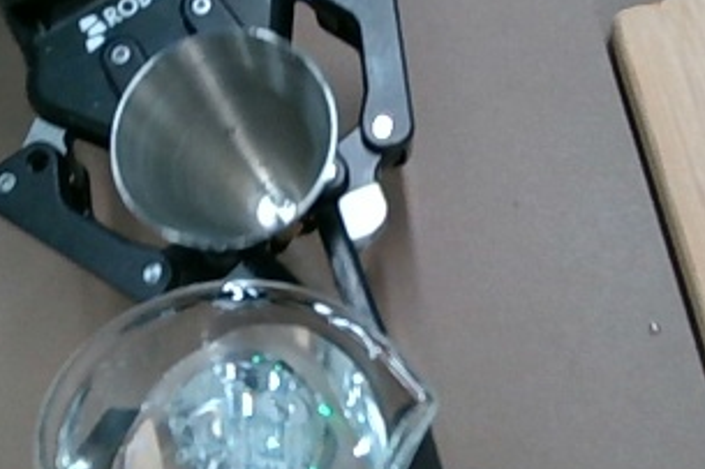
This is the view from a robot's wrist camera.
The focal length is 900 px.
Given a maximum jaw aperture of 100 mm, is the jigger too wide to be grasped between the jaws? No
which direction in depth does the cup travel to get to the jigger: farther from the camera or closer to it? Farther
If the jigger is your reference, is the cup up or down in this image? Down
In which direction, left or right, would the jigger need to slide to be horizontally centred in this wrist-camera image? Right
